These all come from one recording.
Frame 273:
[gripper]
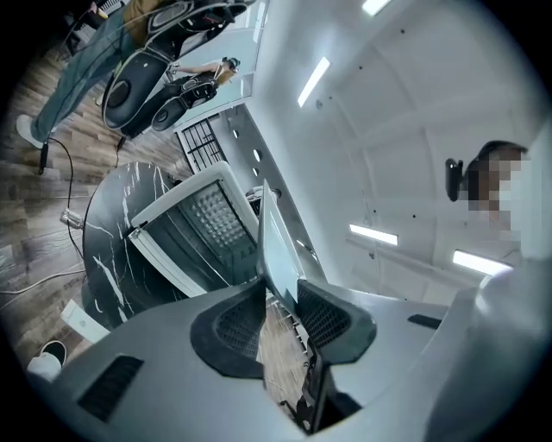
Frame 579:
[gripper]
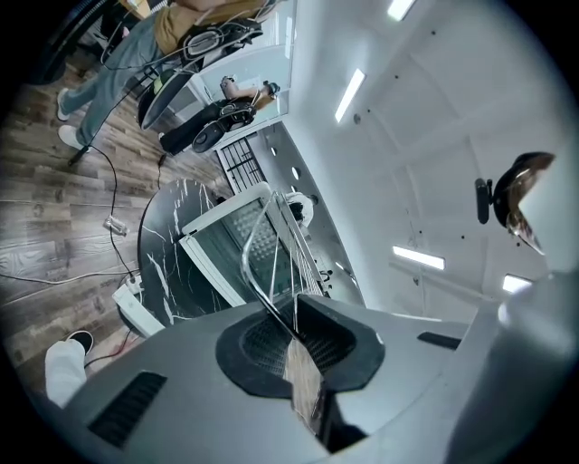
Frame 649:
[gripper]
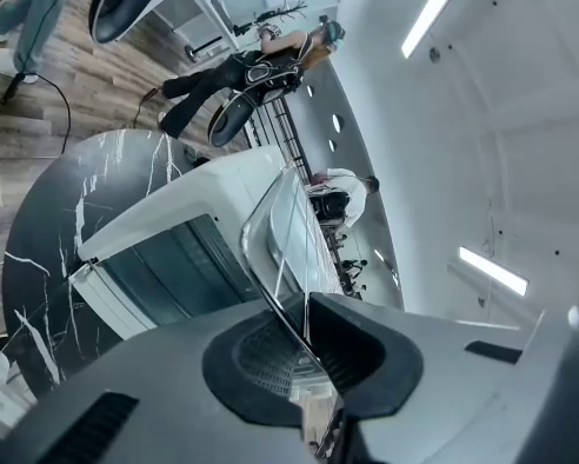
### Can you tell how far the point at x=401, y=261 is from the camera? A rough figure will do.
3.4m

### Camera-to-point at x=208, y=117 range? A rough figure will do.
1.9m

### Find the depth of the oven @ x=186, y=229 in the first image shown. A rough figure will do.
0.4m

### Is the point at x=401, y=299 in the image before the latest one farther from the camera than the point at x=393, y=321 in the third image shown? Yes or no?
yes

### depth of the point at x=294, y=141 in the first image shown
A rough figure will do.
3.3m

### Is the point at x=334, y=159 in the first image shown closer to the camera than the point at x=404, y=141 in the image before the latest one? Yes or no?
no

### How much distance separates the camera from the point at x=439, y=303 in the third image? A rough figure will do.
3.5m

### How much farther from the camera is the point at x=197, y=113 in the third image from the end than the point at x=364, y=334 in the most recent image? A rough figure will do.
2.3m

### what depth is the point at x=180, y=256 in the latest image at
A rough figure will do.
0.3m

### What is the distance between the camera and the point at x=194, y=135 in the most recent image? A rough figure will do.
1.6m

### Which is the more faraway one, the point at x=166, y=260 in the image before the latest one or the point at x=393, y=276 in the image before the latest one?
the point at x=393, y=276 in the image before the latest one

